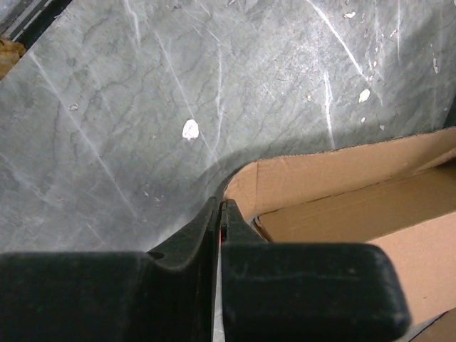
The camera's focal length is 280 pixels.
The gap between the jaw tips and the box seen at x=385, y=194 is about 10.8 cm.
